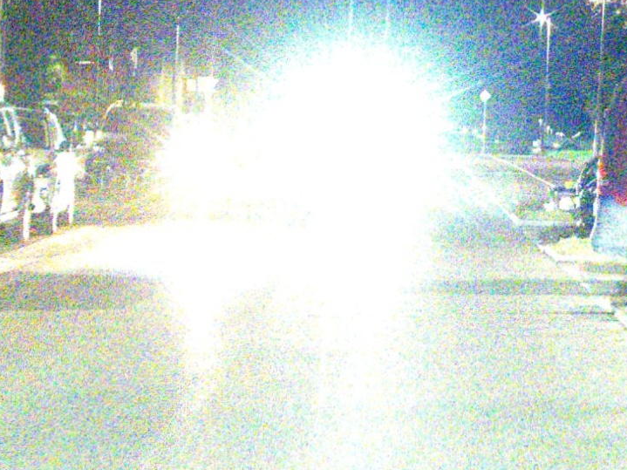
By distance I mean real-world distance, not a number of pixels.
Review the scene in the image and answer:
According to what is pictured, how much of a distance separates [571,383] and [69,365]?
305 cm

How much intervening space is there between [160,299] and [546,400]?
27.4ft

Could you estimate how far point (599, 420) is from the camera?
48.2ft

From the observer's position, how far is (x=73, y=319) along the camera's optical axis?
2147cm

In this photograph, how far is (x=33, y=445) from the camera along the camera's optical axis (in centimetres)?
1357

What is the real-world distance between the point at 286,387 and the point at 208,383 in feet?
1.53

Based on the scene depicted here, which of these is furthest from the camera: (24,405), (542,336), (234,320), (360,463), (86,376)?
(234,320)

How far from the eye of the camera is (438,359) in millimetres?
18258

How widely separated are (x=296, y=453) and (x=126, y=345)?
5.89 metres

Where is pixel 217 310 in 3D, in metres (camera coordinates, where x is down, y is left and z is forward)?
(0.57, 0.73, 22.66)

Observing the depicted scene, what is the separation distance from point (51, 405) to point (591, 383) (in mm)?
3128

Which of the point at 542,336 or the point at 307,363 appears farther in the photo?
the point at 542,336

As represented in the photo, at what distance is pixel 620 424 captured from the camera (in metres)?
14.5

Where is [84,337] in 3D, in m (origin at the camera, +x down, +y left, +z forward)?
(0.67, 1.51, 19.88)

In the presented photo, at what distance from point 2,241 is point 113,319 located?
6375 millimetres

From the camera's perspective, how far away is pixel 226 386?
1660 cm

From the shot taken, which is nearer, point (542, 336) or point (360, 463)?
point (360, 463)

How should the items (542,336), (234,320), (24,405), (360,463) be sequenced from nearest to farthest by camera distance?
(360,463) < (24,405) < (542,336) < (234,320)

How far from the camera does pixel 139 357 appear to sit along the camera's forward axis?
18420mm

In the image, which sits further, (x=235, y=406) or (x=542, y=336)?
(x=542, y=336)

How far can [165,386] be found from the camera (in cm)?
1661

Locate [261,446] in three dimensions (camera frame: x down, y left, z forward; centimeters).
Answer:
(96, 24, 1365)

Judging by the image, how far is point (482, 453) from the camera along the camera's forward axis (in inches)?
521
